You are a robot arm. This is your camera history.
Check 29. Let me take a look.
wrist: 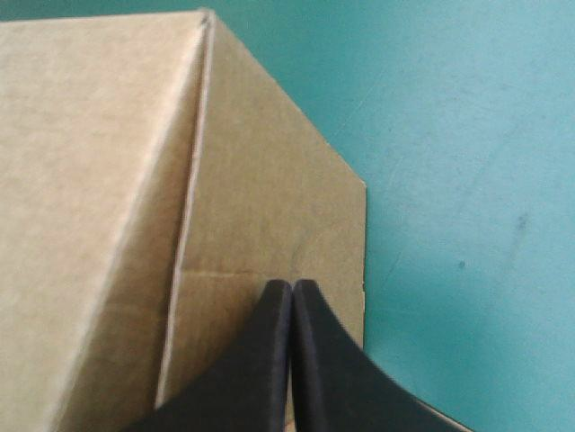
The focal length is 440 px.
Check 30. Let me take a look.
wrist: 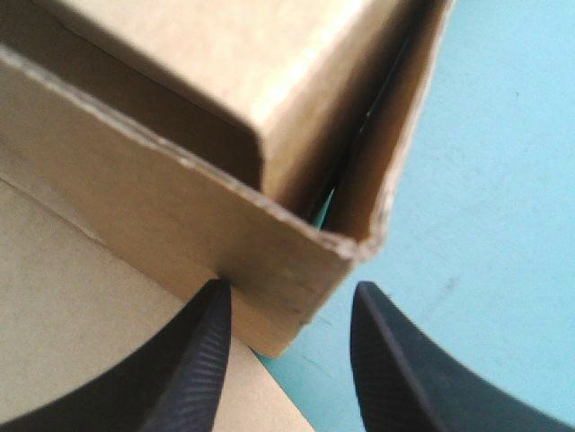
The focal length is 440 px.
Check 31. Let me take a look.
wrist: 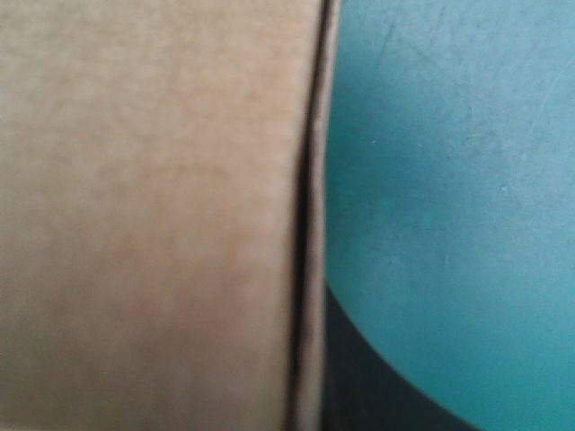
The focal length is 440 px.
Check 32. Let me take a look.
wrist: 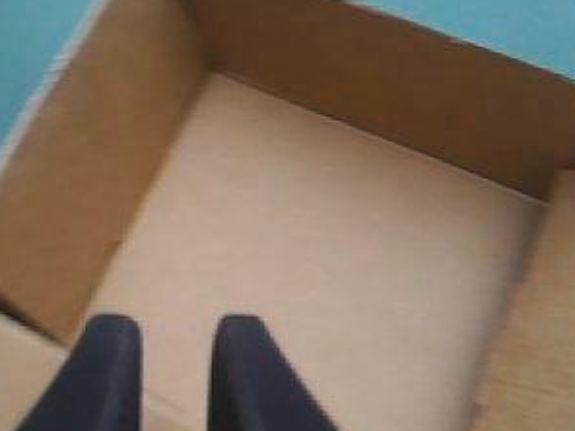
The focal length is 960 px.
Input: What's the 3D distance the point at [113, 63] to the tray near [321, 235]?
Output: 0.140 metres.
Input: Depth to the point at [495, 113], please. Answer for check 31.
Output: 0.198 metres.
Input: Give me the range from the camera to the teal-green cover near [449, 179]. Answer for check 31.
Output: 0.208 metres.
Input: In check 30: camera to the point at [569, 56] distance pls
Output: 0.329 metres.
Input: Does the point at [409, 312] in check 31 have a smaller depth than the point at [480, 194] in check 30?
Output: Yes.
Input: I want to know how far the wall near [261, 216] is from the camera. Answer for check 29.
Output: 0.125 metres.
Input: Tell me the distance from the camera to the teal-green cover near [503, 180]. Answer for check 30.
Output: 0.289 metres.
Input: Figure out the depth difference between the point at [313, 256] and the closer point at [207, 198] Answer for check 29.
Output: 0.072 metres.
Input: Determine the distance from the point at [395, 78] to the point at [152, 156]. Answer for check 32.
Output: 0.130 metres.
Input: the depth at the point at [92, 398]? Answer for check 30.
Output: 0.067 metres.
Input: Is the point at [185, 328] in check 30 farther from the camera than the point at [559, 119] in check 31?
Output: No.
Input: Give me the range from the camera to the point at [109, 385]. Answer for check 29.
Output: 0.079 metres.
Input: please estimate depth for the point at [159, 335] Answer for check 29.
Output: 0.089 metres.
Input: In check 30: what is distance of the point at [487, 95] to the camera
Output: 0.308 metres.
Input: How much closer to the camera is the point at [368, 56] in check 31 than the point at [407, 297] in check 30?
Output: 0.049 metres.
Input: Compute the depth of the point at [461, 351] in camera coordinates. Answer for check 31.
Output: 0.222 metres.
